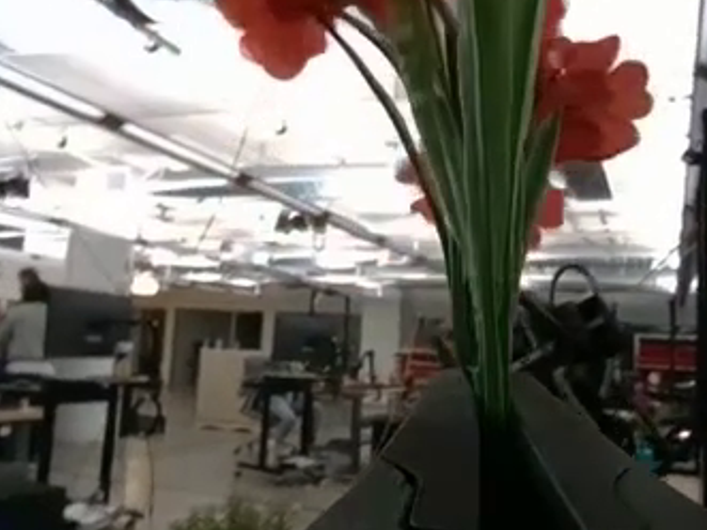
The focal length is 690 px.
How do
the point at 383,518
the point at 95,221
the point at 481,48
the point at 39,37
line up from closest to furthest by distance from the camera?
the point at 383,518, the point at 481,48, the point at 39,37, the point at 95,221

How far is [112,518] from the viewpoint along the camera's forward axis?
13.811ft

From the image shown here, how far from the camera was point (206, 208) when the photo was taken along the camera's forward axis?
549.4 cm

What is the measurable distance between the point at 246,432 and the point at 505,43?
5.67 m

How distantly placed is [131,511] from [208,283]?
75.47 inches

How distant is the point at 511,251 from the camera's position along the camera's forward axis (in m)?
0.10

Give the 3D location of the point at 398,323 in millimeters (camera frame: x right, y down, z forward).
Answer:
(378, 478, 5603)

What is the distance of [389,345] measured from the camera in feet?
18.33

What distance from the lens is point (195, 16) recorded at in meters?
3.25

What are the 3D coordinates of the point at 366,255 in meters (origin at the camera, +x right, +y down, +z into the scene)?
(0.120, -0.074, 5.576)

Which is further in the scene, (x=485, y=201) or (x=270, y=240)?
(x=270, y=240)

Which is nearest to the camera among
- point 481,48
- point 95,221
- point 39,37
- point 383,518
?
point 383,518

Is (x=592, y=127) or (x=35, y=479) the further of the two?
(x=35, y=479)

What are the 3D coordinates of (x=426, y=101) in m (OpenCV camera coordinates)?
(0.011, -0.024, 0.100)

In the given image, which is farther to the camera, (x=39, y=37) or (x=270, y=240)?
(x=270, y=240)

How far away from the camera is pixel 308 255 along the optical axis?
5.57m

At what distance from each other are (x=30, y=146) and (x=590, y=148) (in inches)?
219.64

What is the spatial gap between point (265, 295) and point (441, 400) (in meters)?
5.63

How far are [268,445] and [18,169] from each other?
2688mm

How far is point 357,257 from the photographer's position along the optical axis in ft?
18.31

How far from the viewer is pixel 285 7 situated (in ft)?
0.34

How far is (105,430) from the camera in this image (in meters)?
4.69
